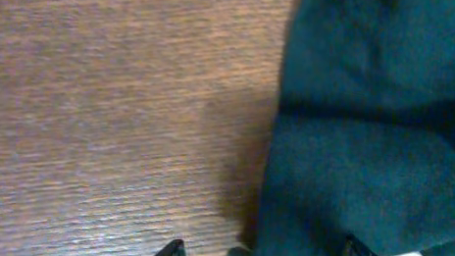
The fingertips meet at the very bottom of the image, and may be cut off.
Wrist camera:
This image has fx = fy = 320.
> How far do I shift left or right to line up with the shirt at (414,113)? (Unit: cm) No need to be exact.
Right 5 cm
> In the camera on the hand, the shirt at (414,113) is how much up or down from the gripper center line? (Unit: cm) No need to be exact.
Up 3 cm
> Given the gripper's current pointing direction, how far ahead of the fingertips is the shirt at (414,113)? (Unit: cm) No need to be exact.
3 cm
